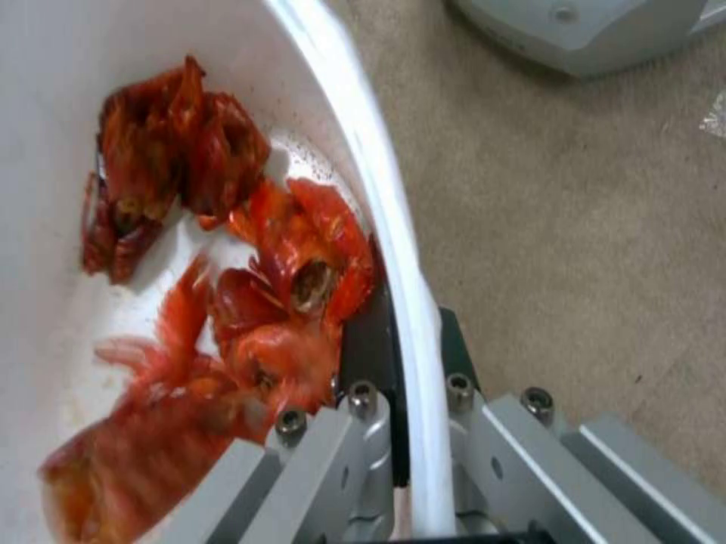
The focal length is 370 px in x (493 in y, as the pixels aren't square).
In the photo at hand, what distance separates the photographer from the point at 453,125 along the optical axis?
694 millimetres

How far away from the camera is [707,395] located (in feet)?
1.86

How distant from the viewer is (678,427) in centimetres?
57.9

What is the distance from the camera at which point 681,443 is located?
58.1 cm

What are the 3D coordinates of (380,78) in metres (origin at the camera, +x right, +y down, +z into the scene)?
(0.037, -0.298, 0.750)

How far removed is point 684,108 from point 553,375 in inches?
14.57

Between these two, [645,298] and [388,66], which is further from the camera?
[388,66]

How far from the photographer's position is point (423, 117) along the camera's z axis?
0.71 meters

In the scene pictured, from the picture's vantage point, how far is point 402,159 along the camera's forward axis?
0.73 metres

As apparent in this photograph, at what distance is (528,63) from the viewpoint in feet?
2.11

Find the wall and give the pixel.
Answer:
(393, 249)

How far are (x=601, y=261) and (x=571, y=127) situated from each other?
177mm

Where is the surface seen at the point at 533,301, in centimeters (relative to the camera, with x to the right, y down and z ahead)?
(30.1, 3.8, 64.7)

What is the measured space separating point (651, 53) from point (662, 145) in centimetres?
11.0

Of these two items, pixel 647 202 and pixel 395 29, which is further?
pixel 395 29

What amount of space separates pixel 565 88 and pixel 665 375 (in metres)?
0.39

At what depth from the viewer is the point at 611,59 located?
20.96 inches
